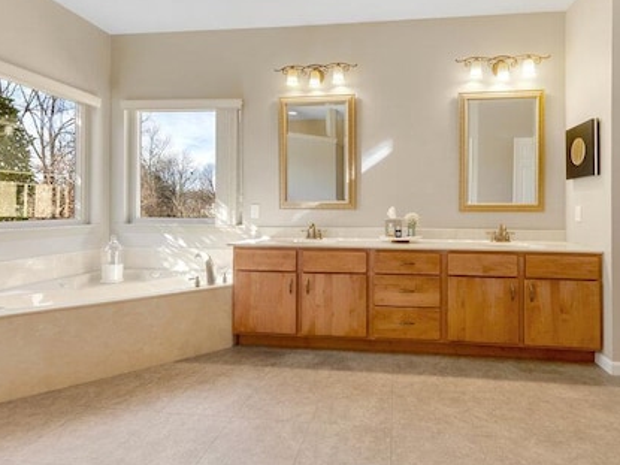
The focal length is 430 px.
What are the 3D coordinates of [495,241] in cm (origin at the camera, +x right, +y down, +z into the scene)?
(152, 7, 340)

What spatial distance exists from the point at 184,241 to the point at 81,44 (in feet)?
6.23

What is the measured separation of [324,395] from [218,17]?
3.18m

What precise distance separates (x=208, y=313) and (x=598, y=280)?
2.82m

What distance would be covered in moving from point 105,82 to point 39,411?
294 centimetres

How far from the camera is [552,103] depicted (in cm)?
340

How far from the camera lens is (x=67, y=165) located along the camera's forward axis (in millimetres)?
3968

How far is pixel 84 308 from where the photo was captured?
2.85m

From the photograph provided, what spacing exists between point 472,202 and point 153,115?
3.05 meters

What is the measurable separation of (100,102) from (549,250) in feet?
13.1

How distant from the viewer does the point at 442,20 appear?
3583mm

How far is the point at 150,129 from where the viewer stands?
4.24m

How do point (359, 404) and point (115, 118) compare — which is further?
point (115, 118)

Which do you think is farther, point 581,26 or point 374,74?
point 374,74

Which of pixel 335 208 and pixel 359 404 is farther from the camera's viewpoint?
pixel 335 208

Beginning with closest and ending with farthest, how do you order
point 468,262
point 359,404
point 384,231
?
point 359,404
point 468,262
point 384,231

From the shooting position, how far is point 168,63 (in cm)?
414

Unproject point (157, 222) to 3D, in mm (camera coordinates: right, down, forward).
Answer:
(-1412, -101, 4223)

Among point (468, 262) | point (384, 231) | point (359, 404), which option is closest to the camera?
point (359, 404)

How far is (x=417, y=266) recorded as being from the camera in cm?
315

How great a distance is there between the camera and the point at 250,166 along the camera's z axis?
13.2 ft

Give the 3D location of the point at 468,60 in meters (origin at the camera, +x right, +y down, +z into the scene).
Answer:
(1.34, -1.45, 3.51)

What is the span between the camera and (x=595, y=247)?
2882 mm
